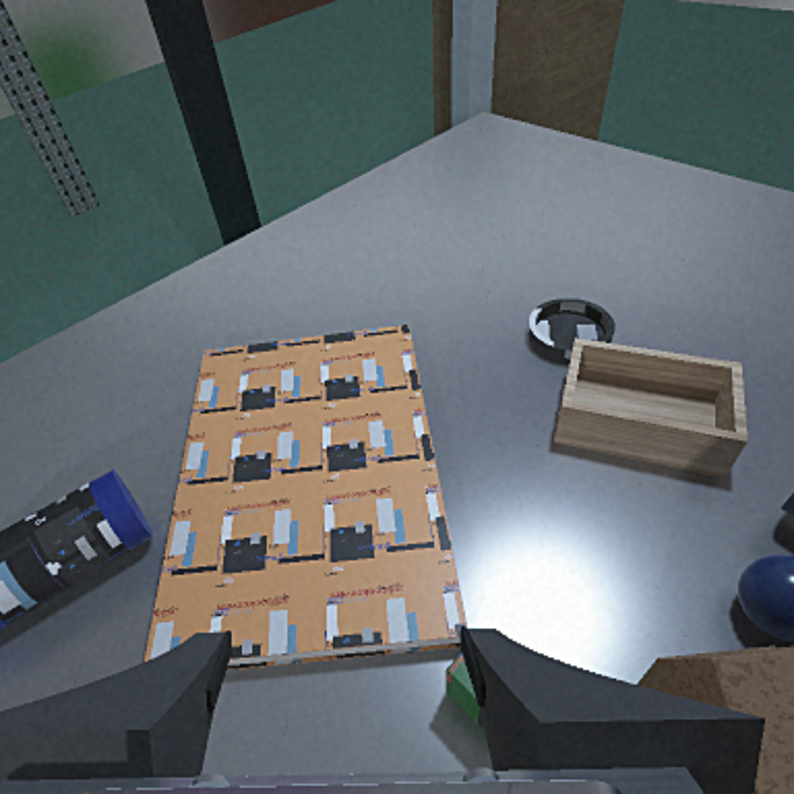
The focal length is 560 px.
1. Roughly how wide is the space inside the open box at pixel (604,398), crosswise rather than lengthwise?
about 0.05 m
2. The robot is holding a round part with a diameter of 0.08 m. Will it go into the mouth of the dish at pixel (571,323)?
nope
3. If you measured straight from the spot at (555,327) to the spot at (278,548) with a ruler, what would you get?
about 0.27 m
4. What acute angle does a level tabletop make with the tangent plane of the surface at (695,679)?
about 90°
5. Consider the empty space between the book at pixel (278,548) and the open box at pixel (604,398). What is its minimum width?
about 0.08 m
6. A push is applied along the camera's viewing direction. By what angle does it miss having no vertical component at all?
about 47°
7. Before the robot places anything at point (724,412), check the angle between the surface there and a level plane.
about 87°
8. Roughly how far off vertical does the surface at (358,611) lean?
about 90°
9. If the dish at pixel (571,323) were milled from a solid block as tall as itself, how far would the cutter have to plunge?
about 0.01 m
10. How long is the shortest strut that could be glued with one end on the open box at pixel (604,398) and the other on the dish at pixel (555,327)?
about 0.01 m
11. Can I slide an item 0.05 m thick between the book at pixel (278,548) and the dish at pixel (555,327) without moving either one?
yep
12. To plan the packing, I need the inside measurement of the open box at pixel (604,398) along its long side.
about 0.09 m
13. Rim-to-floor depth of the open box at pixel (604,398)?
about 0.03 m
